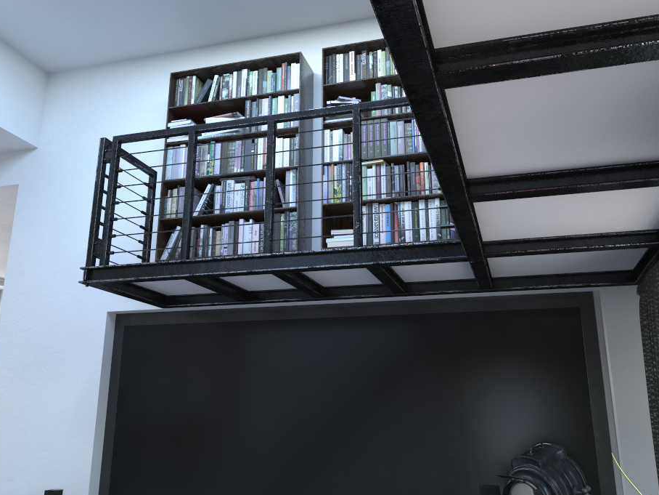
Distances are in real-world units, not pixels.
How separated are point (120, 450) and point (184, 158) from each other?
2.11 m

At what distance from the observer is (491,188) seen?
7.57ft

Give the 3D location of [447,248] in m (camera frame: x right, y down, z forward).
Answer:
(0.59, 0.00, 3.21)

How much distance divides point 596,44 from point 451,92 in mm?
391

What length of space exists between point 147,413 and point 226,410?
0.60 meters

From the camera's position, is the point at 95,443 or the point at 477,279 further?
the point at 95,443

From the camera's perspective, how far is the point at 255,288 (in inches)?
170

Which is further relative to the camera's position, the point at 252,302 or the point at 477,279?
the point at 252,302

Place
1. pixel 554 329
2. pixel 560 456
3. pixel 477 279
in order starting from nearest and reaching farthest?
1. pixel 560 456
2. pixel 477 279
3. pixel 554 329

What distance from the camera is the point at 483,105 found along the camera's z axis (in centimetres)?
176

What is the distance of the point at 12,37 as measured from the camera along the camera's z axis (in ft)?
16.3

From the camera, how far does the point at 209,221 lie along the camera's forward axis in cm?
449

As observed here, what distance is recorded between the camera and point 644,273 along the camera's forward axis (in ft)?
11.4

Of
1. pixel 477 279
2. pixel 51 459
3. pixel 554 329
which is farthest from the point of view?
pixel 51 459

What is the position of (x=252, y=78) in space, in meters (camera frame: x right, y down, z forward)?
(-0.56, -1.22, 4.60)

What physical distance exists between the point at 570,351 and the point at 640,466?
0.70m

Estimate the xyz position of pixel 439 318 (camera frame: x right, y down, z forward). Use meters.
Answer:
(0.71, 0.46, 4.17)

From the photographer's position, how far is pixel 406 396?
411 centimetres

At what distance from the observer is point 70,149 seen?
5.24 m

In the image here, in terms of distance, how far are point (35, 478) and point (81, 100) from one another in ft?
9.68

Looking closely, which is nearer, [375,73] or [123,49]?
[375,73]

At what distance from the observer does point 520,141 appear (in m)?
1.99

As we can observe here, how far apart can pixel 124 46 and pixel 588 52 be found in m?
4.49
